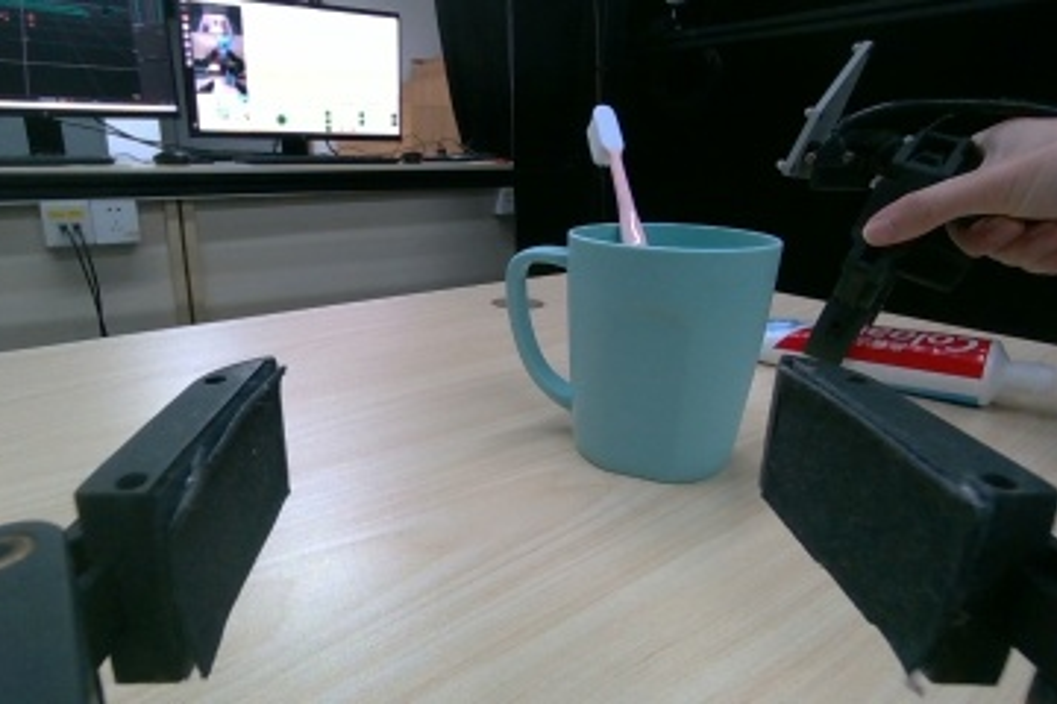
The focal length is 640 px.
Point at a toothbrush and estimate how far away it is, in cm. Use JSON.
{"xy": [606, 139], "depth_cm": 32.1}
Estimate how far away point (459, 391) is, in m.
0.370
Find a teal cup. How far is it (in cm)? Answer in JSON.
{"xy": [670, 300], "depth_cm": 23.9}
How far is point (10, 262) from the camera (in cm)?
117.9
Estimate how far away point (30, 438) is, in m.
0.307
